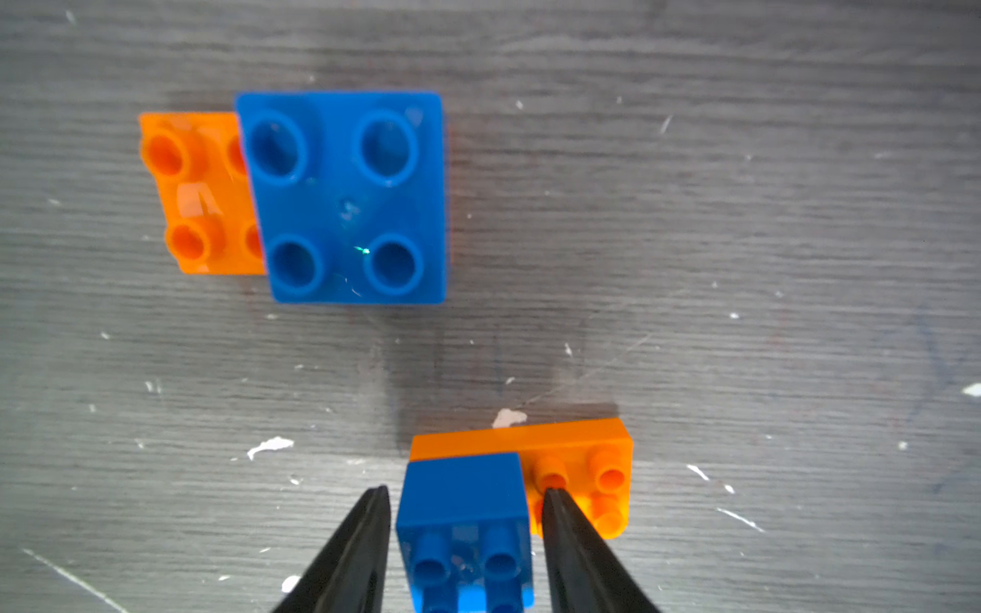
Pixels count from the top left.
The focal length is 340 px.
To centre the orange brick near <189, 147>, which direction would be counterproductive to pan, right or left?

right

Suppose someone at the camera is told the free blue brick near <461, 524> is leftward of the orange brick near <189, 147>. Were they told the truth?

no

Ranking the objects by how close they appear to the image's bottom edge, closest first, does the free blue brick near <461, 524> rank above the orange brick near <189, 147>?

yes

